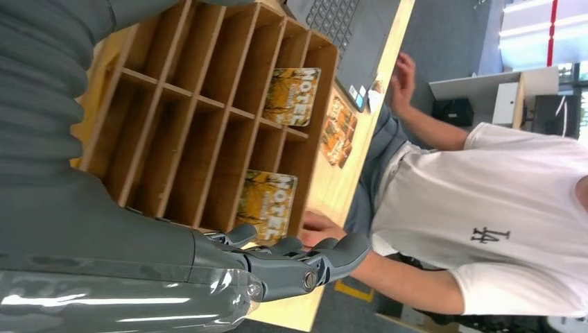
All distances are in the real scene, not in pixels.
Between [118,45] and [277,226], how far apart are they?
0.17 meters

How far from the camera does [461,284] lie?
540mm

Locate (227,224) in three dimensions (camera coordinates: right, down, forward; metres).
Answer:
(-0.055, 0.049, 0.257)

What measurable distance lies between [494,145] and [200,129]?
0.64 meters

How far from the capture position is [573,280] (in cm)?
50.5

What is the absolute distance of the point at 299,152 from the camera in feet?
0.97

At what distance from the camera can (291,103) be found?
0.29 m

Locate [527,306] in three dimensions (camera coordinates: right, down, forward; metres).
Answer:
(0.395, 0.239, 0.519)

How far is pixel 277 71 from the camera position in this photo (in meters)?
0.30

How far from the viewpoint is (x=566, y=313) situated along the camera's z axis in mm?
505

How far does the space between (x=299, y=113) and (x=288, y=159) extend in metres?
0.05

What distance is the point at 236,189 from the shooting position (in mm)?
264

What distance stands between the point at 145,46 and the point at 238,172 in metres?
0.13

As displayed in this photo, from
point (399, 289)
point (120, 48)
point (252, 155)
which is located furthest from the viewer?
point (399, 289)

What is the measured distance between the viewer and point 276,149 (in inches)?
11.18

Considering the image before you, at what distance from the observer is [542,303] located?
512mm

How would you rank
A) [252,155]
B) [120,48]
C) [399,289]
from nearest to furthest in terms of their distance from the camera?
[120,48], [252,155], [399,289]

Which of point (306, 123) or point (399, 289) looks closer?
point (306, 123)

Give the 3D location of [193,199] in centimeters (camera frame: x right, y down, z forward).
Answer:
(-8.2, 2.8, 25.4)

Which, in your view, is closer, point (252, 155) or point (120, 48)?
point (120, 48)

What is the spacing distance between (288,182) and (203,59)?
0.397ft

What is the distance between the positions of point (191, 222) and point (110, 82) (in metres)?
0.12
